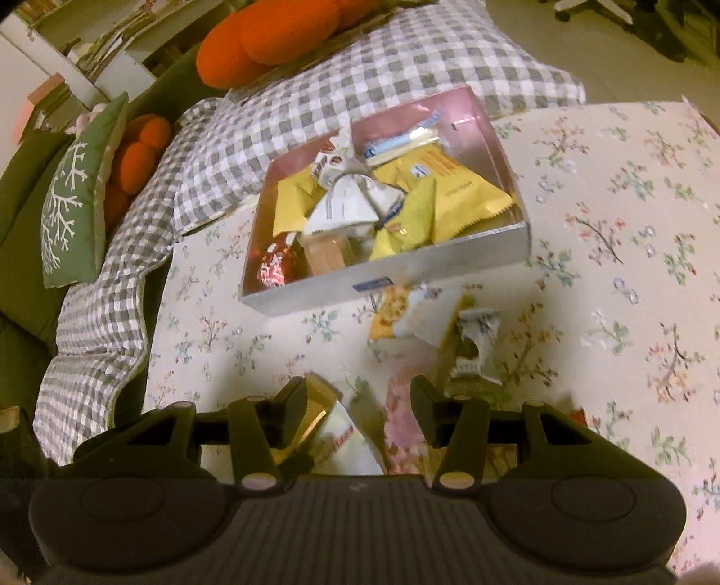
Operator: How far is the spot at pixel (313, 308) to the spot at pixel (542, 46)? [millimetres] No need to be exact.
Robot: 804mm
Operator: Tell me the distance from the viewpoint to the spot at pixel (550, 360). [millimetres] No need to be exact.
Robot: 195mm
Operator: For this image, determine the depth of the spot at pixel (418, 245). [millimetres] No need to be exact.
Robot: 219mm
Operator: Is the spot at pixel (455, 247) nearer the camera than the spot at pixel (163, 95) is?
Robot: yes
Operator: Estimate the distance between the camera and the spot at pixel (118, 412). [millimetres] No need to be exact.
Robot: 354mm
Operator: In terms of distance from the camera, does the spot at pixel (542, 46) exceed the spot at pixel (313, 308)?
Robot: yes
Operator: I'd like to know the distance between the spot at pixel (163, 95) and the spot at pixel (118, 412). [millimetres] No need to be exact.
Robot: 722mm
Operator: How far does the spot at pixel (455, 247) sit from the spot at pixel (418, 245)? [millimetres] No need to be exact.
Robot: 26mm
